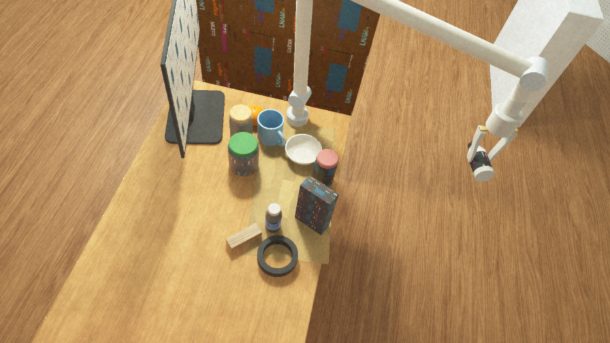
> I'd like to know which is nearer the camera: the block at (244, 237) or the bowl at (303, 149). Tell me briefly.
the block
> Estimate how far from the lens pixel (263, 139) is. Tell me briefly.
1.30 m or so.
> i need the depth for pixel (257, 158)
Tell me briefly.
Roughly 1.21 m from the viewpoint.
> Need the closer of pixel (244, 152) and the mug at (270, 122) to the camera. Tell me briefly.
Pixel (244, 152), by the look of it.
